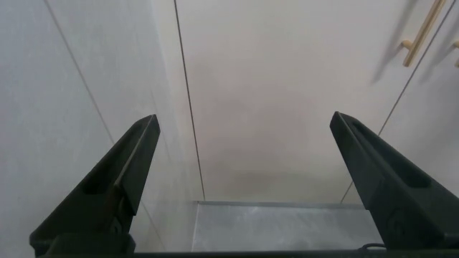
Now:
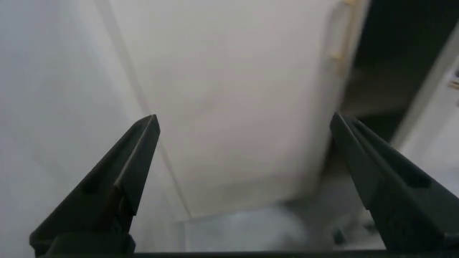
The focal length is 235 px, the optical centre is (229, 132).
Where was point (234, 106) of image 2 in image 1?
[278, 86]
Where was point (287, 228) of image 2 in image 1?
[304, 235]
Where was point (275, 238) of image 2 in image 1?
[290, 242]
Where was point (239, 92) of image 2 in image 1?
[287, 70]
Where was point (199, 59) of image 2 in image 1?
[251, 24]
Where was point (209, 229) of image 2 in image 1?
[221, 218]
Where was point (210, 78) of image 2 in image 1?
[258, 49]
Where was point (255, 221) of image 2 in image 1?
[271, 220]
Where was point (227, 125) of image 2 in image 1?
[265, 106]
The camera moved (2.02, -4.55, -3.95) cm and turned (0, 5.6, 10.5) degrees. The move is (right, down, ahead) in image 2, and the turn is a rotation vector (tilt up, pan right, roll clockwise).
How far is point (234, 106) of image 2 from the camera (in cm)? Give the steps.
Match in image 1: (278, 86)
Lens distortion: small
Corrected for the turn = (278, 86) rotated by (0, -5.6, -10.5) degrees = (246, 81)
Parallax in y = 81 − 106 = -25 px
Pixels from centre = 81 − 132 = -51 px
Depth = (focal length × move down − pixels from centre × move ahead) ÷ parallax = (235 × (-4.55) − (-51) × (-3.95)) ÷ (-25) = (-1069.25 − 201.45) ÷ (-25) = -1270.7 ÷ (-25) = 50.8 cm
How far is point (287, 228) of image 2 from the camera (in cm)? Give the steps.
Match in image 1: (304, 235)
Lens distortion: small
Corrected for the turn = (304, 235) rotated by (0, -5.6, -10.5) degrees = (296, 219)
Parallax in x = 296 − 287 = 9 px, too small to triangulate
Depth ≈ 78.6 cm
